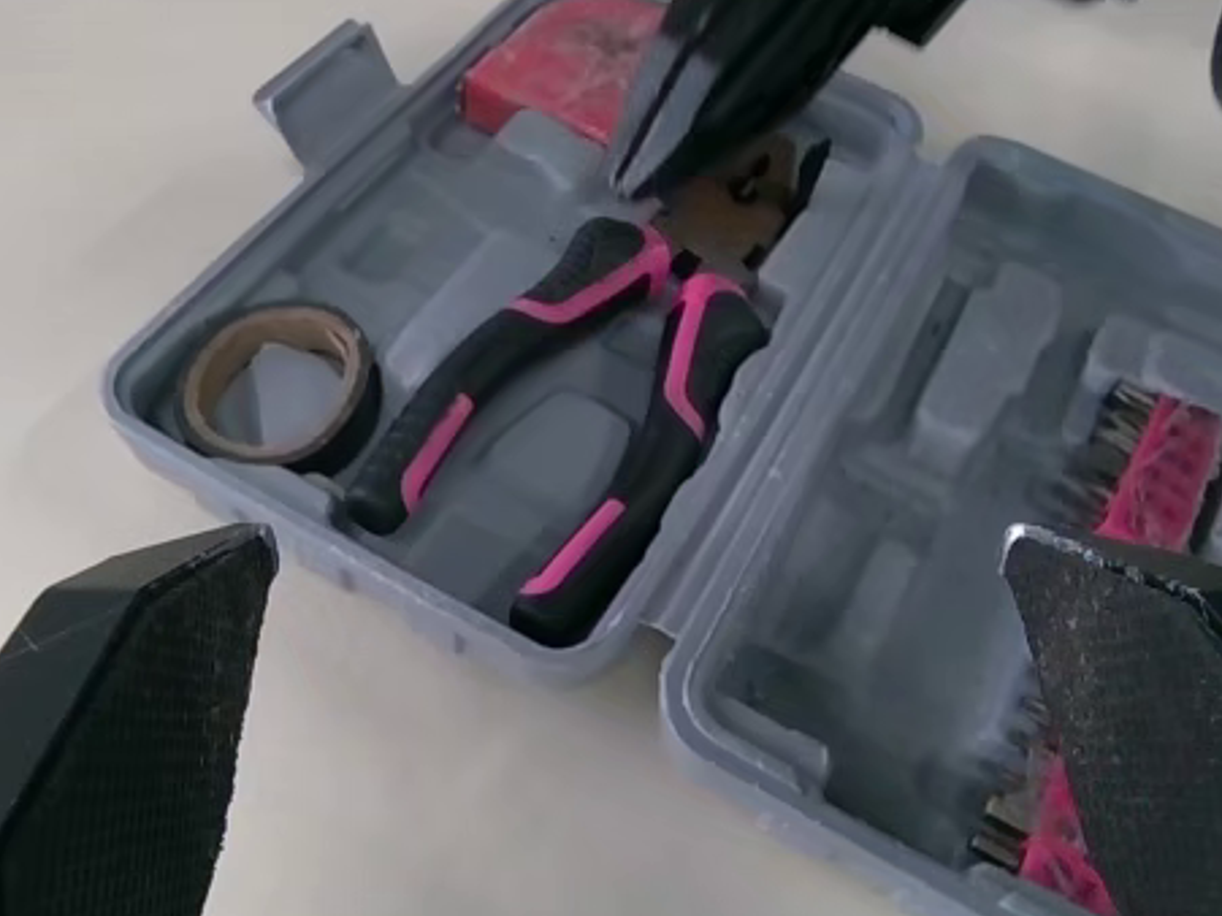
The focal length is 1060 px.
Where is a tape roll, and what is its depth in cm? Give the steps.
Position in the image: (310, 329)
Endpoints: (186, 375), (377, 394)
Span in the image = sqrt((377 - 186)^2 + (394 - 375)^2) = 192 px
Physical span ≈ 4.1 cm
Distance = focal length * physical span / span in the image = 1060 * 4.1 / 192 = 22.6 cm
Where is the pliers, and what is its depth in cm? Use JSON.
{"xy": [713, 234], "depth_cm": 26.3}
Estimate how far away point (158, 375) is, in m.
0.225
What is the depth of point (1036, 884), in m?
0.178
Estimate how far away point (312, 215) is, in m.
0.255
